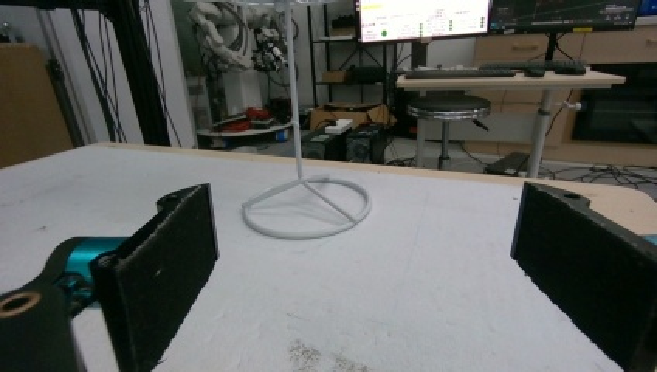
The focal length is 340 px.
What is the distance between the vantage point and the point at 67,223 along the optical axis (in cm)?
34.9

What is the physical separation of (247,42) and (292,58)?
2997mm

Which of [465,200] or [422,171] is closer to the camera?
[465,200]

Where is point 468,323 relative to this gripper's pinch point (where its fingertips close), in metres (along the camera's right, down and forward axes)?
(0.077, 0.077, 0.092)

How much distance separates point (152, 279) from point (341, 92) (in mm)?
3443

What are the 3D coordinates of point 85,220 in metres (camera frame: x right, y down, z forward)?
(-0.257, 0.038, 0.355)

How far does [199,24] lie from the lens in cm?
273.0

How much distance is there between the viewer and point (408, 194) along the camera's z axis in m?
0.378

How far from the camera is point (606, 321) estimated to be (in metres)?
0.067

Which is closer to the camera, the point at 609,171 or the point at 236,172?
the point at 236,172

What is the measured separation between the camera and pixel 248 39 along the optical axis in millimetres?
2999

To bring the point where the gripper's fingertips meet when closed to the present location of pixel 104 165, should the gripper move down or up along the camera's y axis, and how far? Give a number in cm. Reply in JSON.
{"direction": "up", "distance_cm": 3.9}

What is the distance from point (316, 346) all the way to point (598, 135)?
103.36 inches

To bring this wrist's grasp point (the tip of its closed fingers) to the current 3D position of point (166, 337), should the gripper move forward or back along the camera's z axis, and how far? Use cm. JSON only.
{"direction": "back", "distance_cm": 4.5}

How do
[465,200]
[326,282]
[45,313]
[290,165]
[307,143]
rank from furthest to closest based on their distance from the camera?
[307,143] > [290,165] > [465,200] > [326,282] > [45,313]

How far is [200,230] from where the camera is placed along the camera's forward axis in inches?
3.24

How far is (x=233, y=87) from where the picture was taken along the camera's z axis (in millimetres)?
3119

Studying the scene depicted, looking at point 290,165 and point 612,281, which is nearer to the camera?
point 612,281

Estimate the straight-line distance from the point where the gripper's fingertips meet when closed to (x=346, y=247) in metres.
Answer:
0.180

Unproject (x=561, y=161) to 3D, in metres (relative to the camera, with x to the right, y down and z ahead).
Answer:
(1.550, -0.155, 2.218)

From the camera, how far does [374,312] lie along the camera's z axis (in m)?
0.217

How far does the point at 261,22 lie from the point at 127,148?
2.830 metres

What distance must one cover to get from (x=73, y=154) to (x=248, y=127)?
2.477 meters

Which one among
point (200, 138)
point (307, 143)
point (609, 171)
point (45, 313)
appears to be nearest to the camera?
point (45, 313)

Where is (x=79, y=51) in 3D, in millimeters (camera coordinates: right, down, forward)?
(-1242, -668, 1670)

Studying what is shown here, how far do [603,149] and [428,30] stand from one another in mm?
1449

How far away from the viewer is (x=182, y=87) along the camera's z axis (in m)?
2.334
